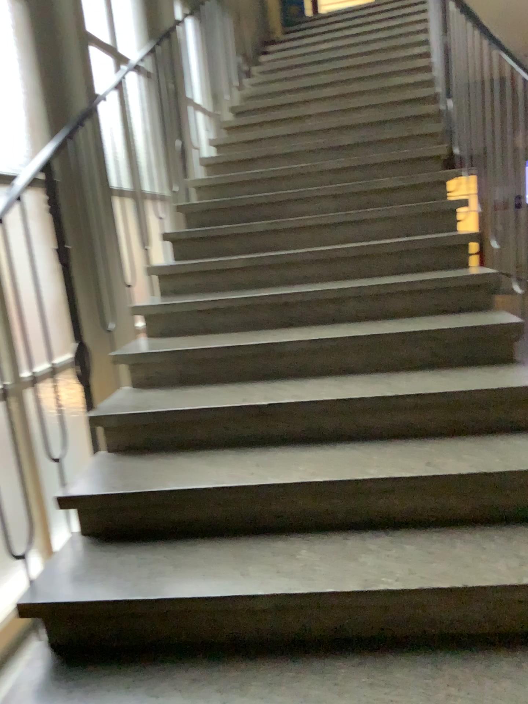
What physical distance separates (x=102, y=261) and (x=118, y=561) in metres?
1.71

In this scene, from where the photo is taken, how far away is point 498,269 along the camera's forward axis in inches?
104

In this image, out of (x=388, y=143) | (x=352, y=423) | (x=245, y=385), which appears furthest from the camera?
(x=388, y=143)

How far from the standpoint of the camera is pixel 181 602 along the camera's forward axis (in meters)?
1.50

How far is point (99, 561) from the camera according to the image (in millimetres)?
1693

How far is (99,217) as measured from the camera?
9.57ft

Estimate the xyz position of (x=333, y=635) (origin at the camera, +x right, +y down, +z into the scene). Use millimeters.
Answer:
(183, 760, 1518)

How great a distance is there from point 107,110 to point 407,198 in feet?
5.39

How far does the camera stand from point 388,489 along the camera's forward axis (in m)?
1.74

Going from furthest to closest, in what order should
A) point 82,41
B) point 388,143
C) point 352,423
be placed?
1. point 388,143
2. point 82,41
3. point 352,423

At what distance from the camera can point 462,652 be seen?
4.68 feet

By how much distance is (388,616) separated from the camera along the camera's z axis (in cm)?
149

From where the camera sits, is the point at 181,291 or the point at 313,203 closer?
the point at 181,291

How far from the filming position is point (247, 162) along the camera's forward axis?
3.96m

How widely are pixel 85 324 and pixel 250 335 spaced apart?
1147mm

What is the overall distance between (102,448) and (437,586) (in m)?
1.25

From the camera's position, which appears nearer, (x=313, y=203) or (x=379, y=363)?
(x=379, y=363)

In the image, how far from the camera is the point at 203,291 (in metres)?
2.88

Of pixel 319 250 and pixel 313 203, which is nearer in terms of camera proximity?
pixel 319 250

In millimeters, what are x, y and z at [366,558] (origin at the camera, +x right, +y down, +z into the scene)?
(277, 575, 1562)

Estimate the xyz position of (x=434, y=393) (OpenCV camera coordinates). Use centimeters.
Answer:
(58, 17, 196)

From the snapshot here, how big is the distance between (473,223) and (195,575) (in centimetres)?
208

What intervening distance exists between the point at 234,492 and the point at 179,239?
188cm
